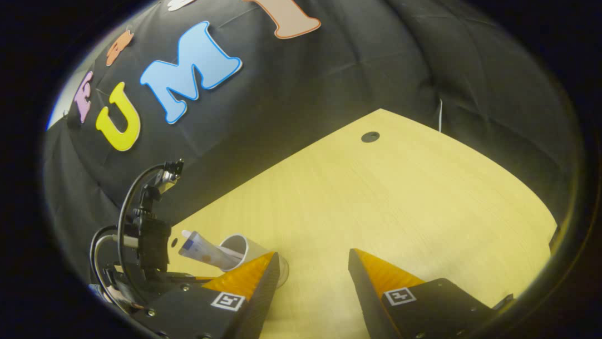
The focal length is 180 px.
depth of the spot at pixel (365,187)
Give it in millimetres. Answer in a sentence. Along the camera's viewing axis, the spot at pixel (365,187) is 338 mm out.
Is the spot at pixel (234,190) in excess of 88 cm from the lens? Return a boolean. False
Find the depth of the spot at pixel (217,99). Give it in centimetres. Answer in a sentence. Measured from the camera, the spot at pixel (217,99) is 48.0 cm away.
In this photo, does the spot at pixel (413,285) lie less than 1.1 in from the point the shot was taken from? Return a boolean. False
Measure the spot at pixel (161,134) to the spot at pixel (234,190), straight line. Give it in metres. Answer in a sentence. The spot at pixel (161,134) and the spot at pixel (234,190) sit about 0.381 m from each other.
